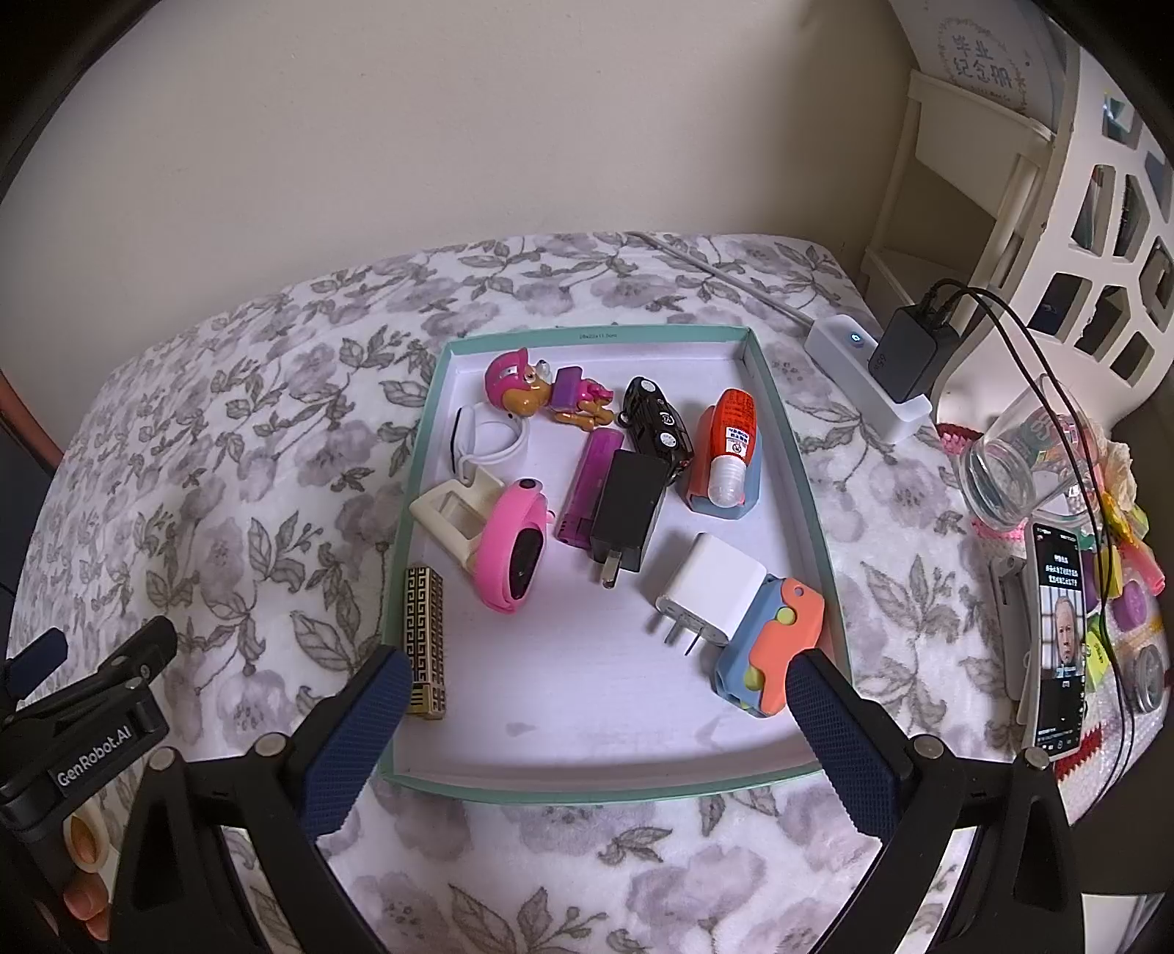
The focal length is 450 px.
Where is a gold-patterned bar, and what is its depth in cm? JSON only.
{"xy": [426, 639], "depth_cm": 21.3}
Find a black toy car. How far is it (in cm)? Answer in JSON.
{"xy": [657, 426], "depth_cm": 25.5}
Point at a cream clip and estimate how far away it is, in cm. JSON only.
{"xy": [452, 518], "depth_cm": 23.9}
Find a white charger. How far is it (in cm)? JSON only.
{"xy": [709, 588], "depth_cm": 21.3}
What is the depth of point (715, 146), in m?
0.367
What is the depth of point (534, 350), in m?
0.322
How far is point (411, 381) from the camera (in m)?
0.334
